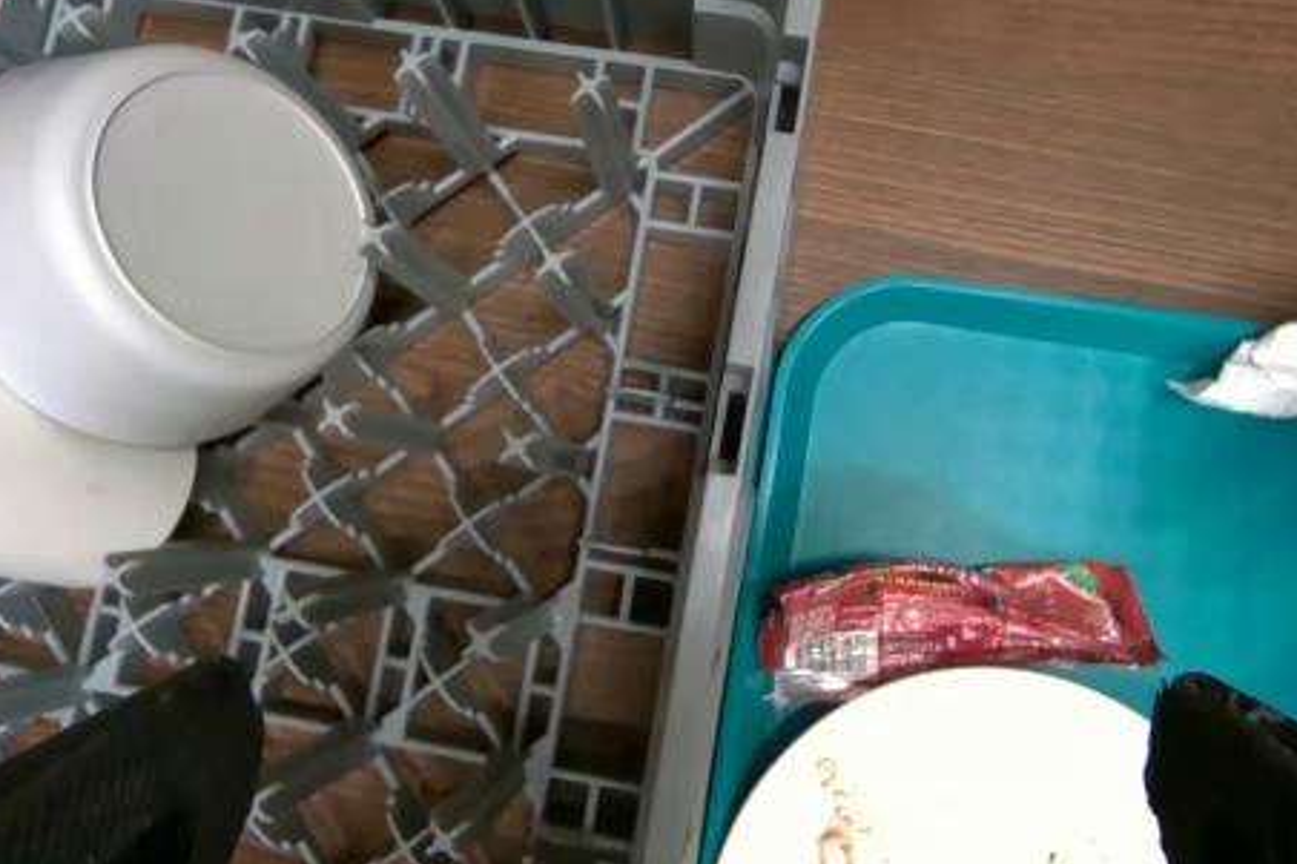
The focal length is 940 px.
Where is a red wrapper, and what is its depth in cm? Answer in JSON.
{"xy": [873, 624], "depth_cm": 31.2}
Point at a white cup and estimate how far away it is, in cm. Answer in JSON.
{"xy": [142, 210], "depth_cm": 23.6}
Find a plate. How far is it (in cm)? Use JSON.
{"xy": [956, 790], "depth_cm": 31.6}
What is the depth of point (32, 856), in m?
0.064
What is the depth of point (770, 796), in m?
0.310
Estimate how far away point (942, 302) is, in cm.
34.3
